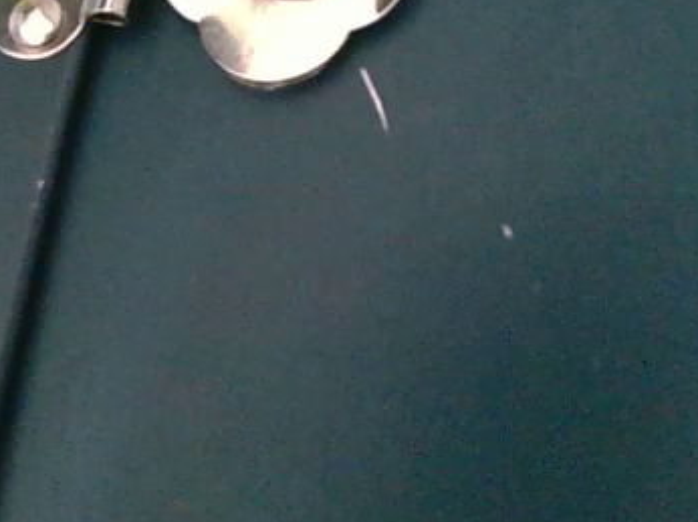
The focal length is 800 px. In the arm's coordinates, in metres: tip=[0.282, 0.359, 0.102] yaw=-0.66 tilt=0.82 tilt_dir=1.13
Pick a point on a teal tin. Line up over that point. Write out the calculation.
Teal tin: pixel (448, 313)
Going straight down, the gripper lands at: (289, 452)
Offset right in the image ≈ 0.021 m
Offset up in the image ≈ 0.012 m
Image right, in the arm's axes = (cos(yaw), sin(yaw)) = (cos(-0.66), sin(-0.66)) = (0.790, -0.613)
Image up, in the arm's axes = (-sin(yaw), cos(yaw)) = (0.613, 0.790)
Move = offset right · image right + offset up · image up = 0.021 · (0.790, -0.613) + 0.012 · (0.613, 0.790) = (0.024, -0.003) m
Goal = tip + move = (0.282, 0.359) + (0.024, -0.003) = (0.306, 0.356) m
Distance to move = √(0.024² + (-0.003)²) = 0.024 m
Lined up before the move (within 0.02 m)? 0.024 ≥ 0.02, so no
